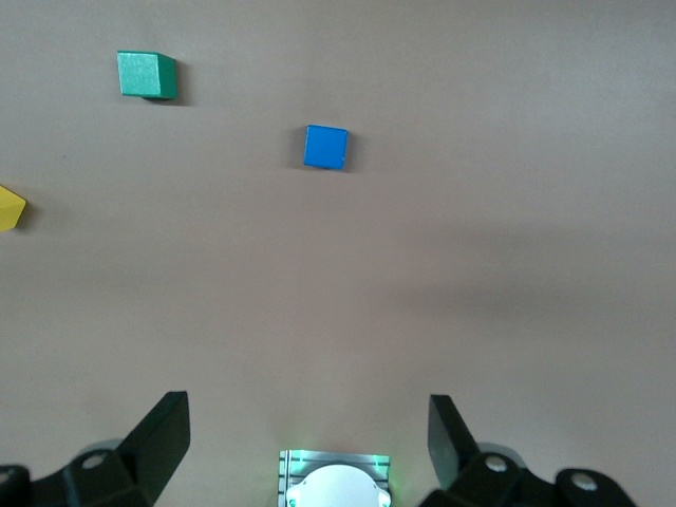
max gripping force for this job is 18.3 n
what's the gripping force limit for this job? 18.3 n
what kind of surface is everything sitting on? it's a plain, smooth greyish-beige surface.
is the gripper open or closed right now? it's open, with the two fingers spread wide apart.
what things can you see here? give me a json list ["green block", "blue cube", "yellow block", "black gripper fingers", "white rounded device with greenish lights"]
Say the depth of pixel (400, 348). 25.6 inches
